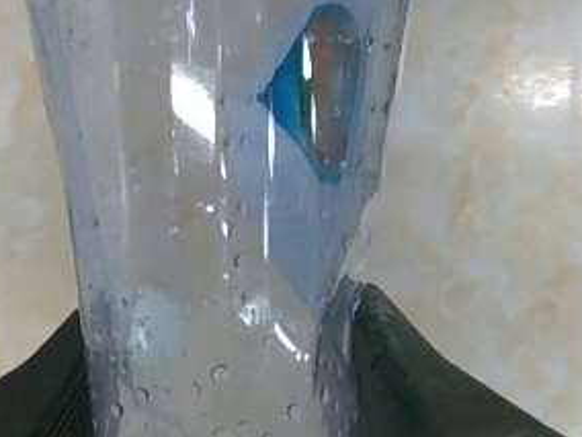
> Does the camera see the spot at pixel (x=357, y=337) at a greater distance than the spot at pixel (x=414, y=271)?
no
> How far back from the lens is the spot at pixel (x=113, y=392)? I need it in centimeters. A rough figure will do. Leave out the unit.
11
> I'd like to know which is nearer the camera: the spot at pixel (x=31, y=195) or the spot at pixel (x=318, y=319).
spot at pixel (x=318, y=319)
